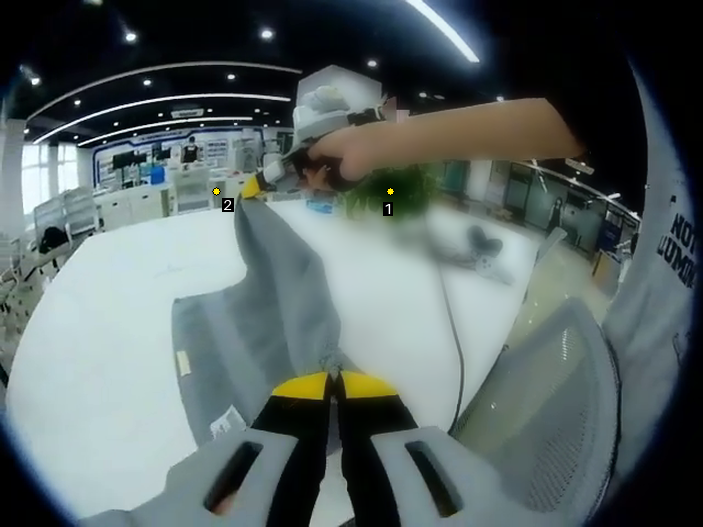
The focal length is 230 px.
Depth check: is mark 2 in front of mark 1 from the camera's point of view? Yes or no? No.
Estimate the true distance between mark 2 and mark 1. About 249.0 centimetres.
